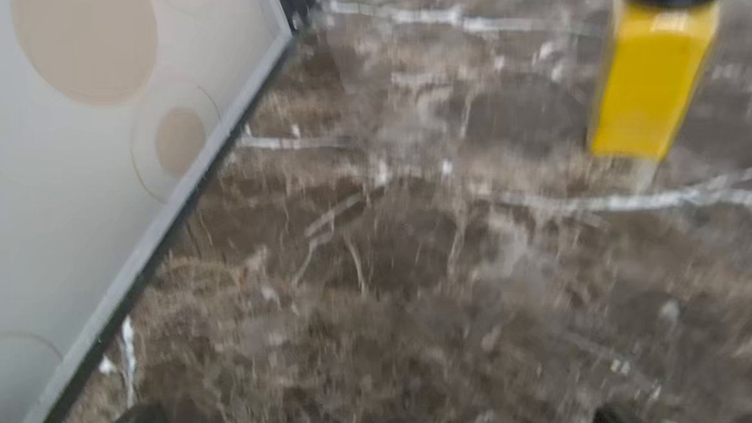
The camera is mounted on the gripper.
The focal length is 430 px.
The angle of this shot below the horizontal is 52°.
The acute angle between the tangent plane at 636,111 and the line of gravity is 3°.
